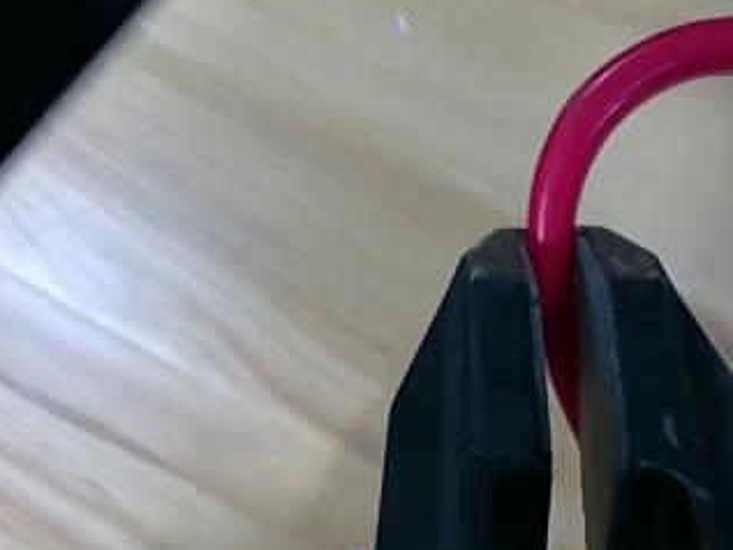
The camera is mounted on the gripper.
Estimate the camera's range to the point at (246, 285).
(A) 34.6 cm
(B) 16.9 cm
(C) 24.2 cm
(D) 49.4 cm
C
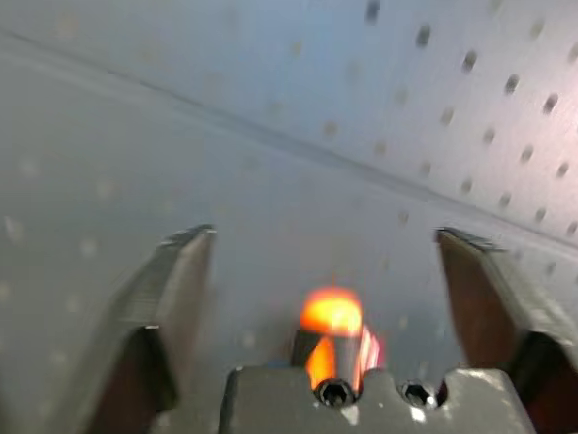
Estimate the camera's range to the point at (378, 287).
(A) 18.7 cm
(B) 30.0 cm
A
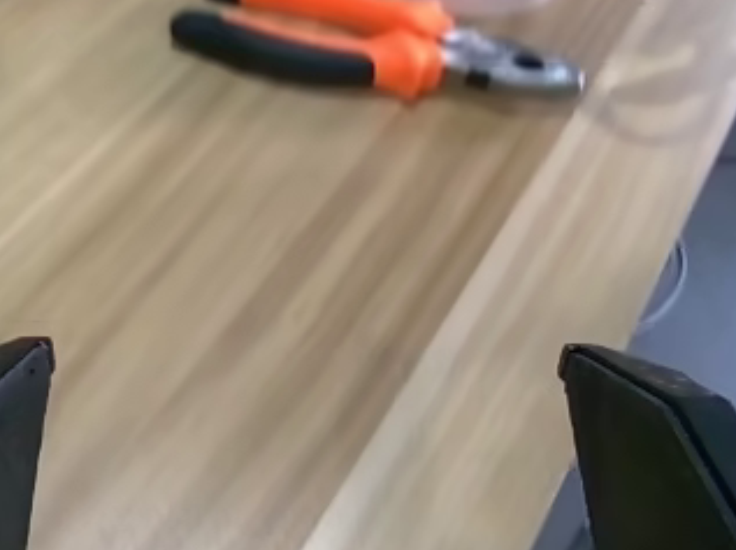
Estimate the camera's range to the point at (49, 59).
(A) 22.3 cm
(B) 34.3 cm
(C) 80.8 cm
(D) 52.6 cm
B
